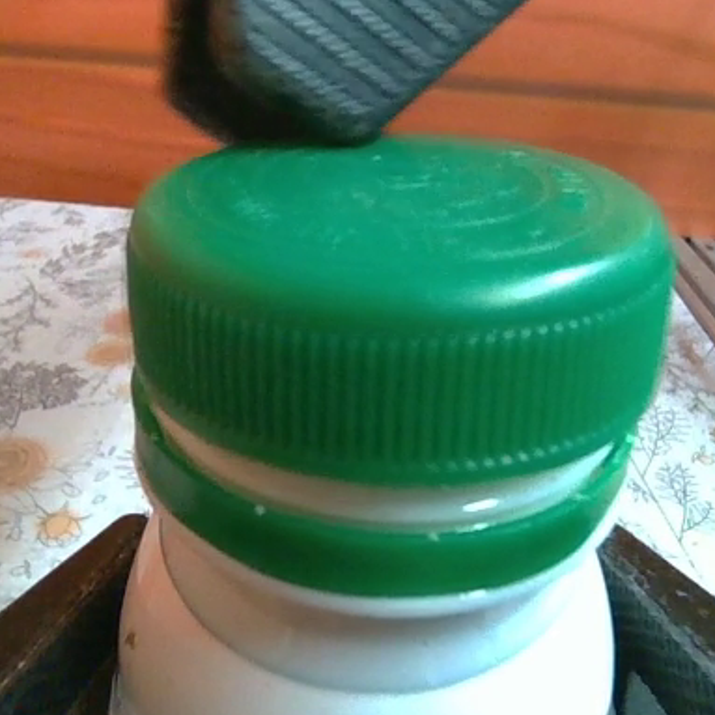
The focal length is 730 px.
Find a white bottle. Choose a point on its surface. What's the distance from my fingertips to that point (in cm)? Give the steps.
Where the fingertips would meet: at (365, 555), depth ≈ 9.6 cm
White bottle: at (398, 338), depth ≈ 4.9 cm
Forward = object depth - fingertip depth = 4.9 - 9.6 = -4.7 cm
Right of the fingertips ≈ 0.1 cm
Down from the fingertips ≈ -3.1 cm
Distance = sqrt(forward^2 + right^2 + down^2) = sqrt((-4.7)^2 + 0.1^2 + (-3.1)^2) = 5.6 cm
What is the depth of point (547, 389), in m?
0.05
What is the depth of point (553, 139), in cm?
64.1
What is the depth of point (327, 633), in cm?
6.1
